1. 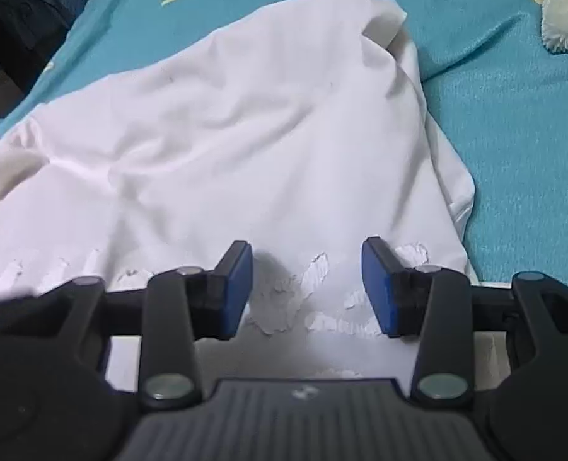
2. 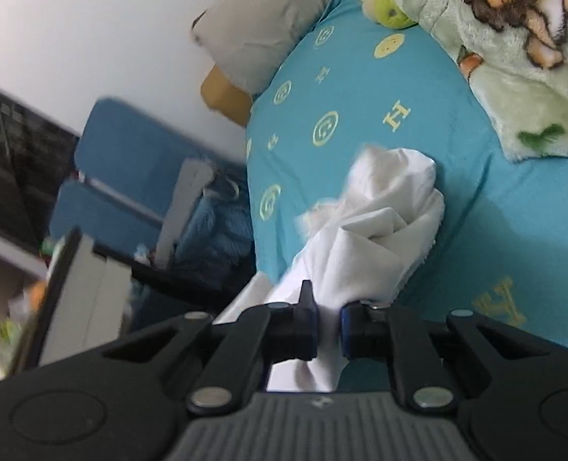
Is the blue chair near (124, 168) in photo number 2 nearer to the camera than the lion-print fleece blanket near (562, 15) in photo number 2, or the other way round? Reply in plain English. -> The lion-print fleece blanket, it seems.
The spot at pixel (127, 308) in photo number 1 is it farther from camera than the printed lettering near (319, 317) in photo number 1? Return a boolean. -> false
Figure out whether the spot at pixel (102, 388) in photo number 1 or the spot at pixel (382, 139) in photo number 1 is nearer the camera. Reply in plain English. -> The spot at pixel (102, 388) in photo number 1, I think.
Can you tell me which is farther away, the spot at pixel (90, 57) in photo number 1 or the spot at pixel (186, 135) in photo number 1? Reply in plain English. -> My answer is the spot at pixel (90, 57) in photo number 1.
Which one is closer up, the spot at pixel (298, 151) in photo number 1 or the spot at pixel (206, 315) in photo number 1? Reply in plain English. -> The closer one is the spot at pixel (206, 315) in photo number 1.
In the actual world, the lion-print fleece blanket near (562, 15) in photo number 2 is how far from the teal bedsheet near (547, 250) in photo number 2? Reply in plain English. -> Approximately 19.5cm.
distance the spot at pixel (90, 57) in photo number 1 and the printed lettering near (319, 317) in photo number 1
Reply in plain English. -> approx 36.6cm
